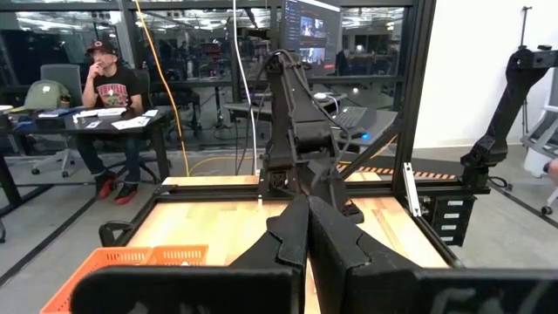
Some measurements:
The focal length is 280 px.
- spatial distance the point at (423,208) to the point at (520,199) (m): 2.1
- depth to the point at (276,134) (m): 0.8
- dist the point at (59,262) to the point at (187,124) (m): 2.0
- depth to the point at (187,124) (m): 3.5
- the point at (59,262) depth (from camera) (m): 1.8
